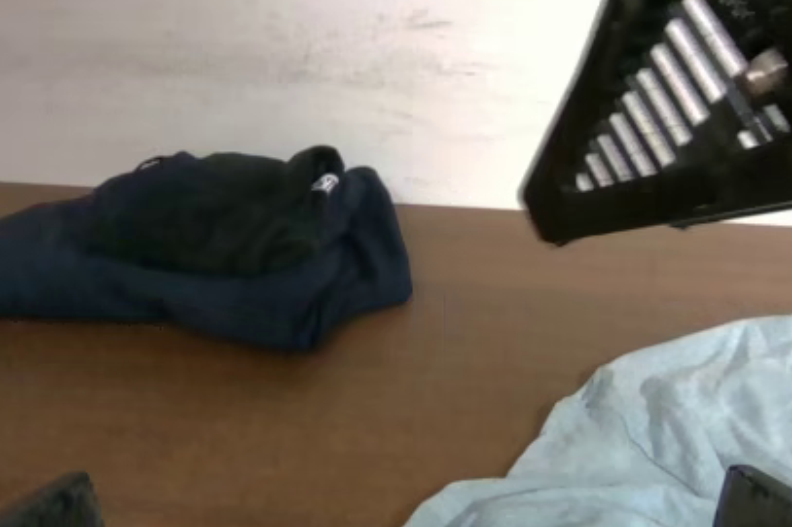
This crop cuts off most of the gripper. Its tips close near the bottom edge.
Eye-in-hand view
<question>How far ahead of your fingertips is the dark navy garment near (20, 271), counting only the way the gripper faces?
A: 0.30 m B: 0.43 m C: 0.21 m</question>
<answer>A</answer>
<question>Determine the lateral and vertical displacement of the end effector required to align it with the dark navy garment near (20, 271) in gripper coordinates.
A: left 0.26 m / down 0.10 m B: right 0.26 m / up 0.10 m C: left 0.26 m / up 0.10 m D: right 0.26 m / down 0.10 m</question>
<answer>A</answer>
